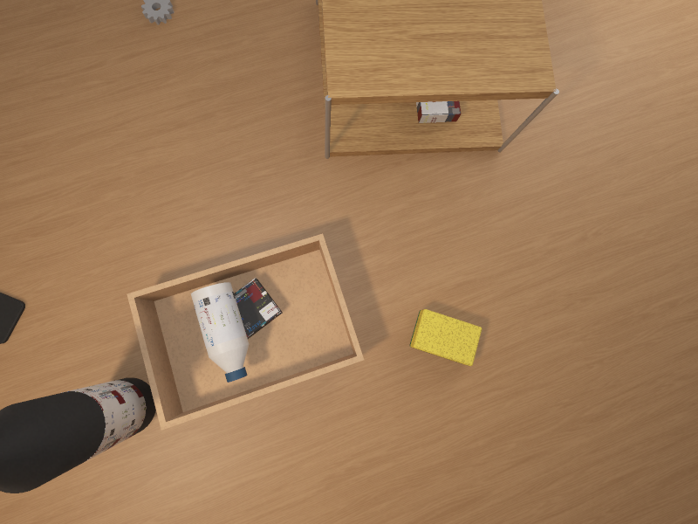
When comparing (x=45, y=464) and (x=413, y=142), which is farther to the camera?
(x=413, y=142)

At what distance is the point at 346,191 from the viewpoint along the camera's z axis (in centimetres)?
73.0

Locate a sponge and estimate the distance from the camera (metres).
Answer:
(446,337), 0.663 metres

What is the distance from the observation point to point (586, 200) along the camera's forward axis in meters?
0.75

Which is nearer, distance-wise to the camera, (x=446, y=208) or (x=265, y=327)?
(x=265, y=327)

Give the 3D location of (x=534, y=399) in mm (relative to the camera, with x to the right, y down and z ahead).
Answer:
(308, 228, 688)

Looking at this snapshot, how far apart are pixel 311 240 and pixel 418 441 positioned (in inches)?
14.36

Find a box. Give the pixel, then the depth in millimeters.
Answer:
(256, 306), 657 millimeters

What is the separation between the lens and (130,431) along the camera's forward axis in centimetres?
57.8

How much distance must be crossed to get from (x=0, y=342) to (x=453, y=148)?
806 mm

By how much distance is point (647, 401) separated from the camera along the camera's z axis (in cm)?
69.9

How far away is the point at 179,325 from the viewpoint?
0.67 meters

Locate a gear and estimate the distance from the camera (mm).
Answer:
(160,13), 752 mm

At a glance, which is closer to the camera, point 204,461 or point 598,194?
point 204,461

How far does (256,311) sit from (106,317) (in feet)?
0.81

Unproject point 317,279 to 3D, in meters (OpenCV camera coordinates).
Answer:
(-0.054, 0.029, 0.698)

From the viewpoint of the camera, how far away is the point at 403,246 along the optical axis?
0.72 meters

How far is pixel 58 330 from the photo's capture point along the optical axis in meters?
0.66

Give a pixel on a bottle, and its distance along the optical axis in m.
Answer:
(222, 328), 0.592 m

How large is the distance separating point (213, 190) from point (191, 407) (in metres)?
0.36

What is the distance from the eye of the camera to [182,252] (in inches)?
27.37
